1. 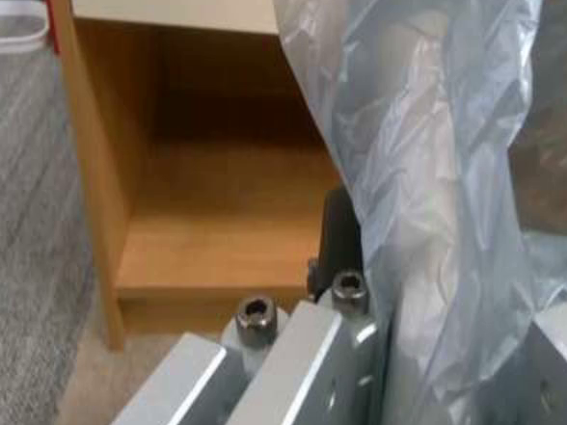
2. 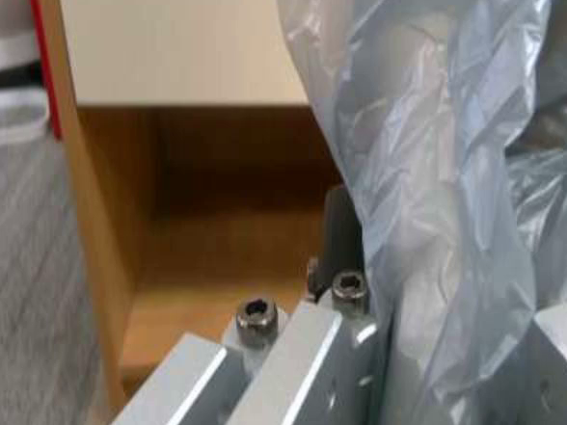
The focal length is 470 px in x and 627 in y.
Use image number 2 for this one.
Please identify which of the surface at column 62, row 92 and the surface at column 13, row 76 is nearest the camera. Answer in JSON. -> {"result": "surface at column 62, row 92"}
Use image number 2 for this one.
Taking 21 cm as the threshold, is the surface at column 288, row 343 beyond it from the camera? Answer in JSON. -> {"result": false}
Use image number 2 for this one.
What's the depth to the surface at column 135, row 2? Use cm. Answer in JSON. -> {"result_cm": 34}
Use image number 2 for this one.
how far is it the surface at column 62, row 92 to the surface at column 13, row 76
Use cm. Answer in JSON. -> {"result_cm": 76}
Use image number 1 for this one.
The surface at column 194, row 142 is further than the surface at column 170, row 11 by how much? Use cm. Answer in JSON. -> {"result_cm": 28}
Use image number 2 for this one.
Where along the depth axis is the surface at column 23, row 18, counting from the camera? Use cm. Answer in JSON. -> {"result_cm": 97}
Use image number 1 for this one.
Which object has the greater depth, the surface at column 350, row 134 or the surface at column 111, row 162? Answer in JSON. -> {"result": "surface at column 111, row 162"}
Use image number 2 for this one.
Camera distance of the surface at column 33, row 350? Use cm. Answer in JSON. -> {"result_cm": 59}
